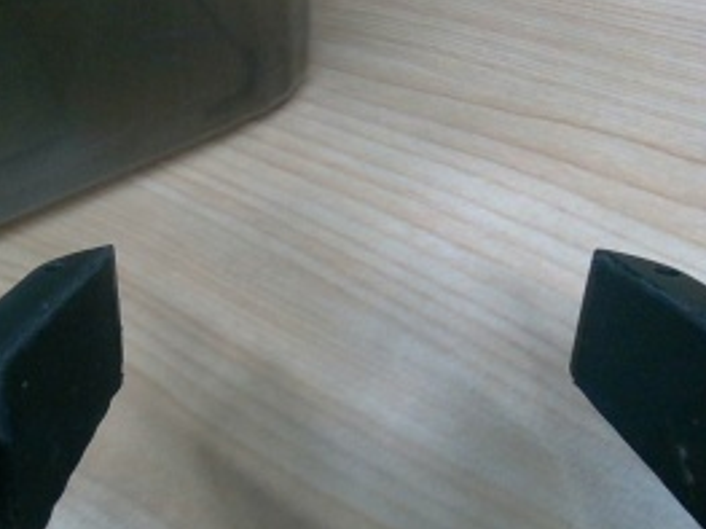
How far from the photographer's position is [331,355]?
12.6 cm

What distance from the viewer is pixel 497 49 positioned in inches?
7.24

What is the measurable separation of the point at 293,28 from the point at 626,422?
15.7cm

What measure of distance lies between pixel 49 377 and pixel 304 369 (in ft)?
0.206

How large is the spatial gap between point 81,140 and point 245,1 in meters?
0.081

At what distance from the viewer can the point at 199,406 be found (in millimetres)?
120

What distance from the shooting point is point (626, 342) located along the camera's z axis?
3.49 inches

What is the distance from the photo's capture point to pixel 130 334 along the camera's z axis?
129 millimetres

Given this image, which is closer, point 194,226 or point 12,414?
point 12,414

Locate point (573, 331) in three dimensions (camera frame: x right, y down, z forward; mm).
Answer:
(46, 14, 129)

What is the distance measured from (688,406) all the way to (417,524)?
0.051 metres

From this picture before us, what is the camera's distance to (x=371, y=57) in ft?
0.603

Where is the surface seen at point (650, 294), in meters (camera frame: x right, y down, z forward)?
(0.040, 0.004, 0.084)

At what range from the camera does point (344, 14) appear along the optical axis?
0.648 ft

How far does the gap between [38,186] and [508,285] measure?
0.413 ft

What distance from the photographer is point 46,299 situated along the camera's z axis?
0.070m

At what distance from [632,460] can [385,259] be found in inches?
2.49

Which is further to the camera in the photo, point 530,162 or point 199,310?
point 530,162

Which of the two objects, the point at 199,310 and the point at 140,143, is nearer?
the point at 199,310

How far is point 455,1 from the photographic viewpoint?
0.200 m

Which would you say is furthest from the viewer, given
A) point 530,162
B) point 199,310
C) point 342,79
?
point 342,79

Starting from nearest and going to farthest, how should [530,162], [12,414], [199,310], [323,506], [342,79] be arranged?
[12,414], [323,506], [199,310], [530,162], [342,79]

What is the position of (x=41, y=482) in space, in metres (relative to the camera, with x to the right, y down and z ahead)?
(-0.037, 0.026, 0.067)
